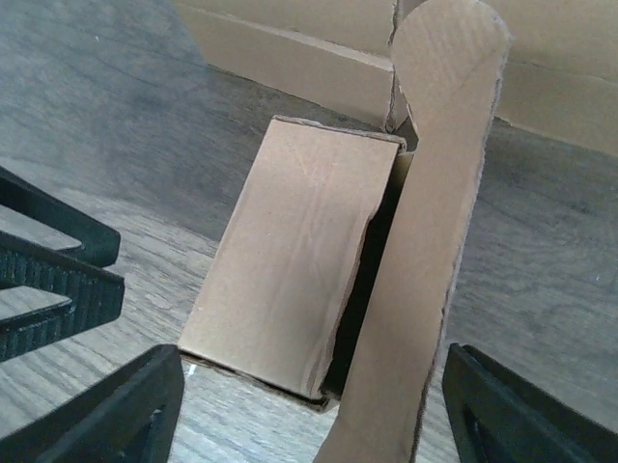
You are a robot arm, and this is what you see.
would 30mm of forward travel leave the gripper short of the box near (x=338, y=259)
(Y/N) Answer: Y
how far sideways is the box near (x=338, y=259) from the tool tip
Roughly is fine. Answer: Right 9mm
